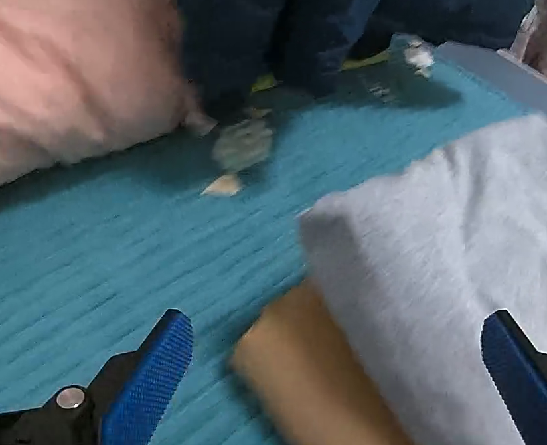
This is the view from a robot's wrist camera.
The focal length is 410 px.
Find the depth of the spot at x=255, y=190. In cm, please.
Maybe 41.6 centimeters.
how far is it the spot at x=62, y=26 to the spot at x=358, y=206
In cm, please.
About 28.9 centimeters apart.
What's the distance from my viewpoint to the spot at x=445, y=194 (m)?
Maybe 0.207 meters.
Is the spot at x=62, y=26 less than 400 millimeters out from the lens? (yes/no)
yes
